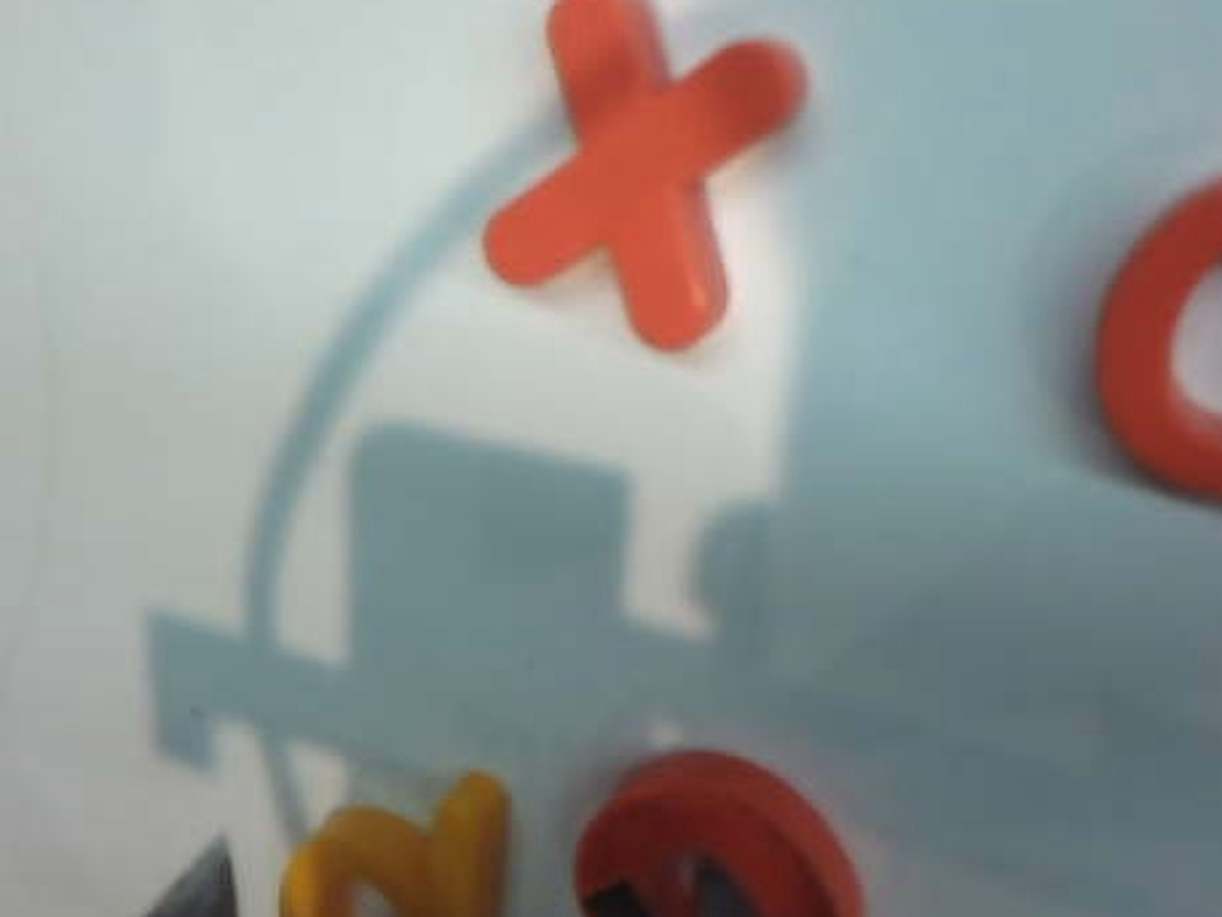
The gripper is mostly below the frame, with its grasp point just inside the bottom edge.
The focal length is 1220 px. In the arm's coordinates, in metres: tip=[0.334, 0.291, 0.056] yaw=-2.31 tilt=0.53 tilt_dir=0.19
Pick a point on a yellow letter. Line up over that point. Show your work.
Yellow letter: at (400, 910)
Going straight down, the gripper lands at: (570, 762)
Error right in the picture ≈ -0.017 m
Error up in the picture ≈ -0.020 m
Picture right, in the arm's axes = (cos(yaw), sin(yaw)) = (cos(-2.31), sin(-2.31)) = (-0.674, -0.739)
Picture up, in the arm's axes = (-sin(yaw), cos(yaw)) = (0.739, -0.674)
Move = error right · picture right + error up · picture up = -0.017 · (-0.674, -0.739) + (-0.020) · (0.739, -0.674) = (-0.003, 0.026) m
Target = tip + move = (0.334, 0.291) + (-0.003, 0.026) = (0.331, 0.317) m
Length of the move = √((-0.003)² + 0.026²) = 0.026 m
Already lined up (within 0.02 m)? 0.026 ≥ 0.02, so no
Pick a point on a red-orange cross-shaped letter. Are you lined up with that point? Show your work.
Red-orange cross-shaped letter: at (641, 164)
Going straight down, the gripper lands at: (570, 762)
Error right in the picture ≈ 0.008 m
Error up in the picture ≈ 0.055 m
Picture right, in the arm's axes = (cos(yaw), sin(yaw)) = (cos(-2.31), sin(-2.31)) = (-0.674, -0.739)
Picture up, in the arm's axes = (-sin(yaw), cos(yaw)) = (0.739, -0.674)
Move = error right · picture right + error up · picture up = 0.008 · (-0.674, -0.739) + 0.055 · (0.739, -0.674) = (0.035, -0.043) m
Target = tip + move = (0.334, 0.291) + (0.035, -0.043) = (0.369, 0.248) m
Length of the move = √(0.035² + (-0.043)²) = 0.055 m
Lined up (within 0.02 m)? 0.055 ≥ 0.02, so no
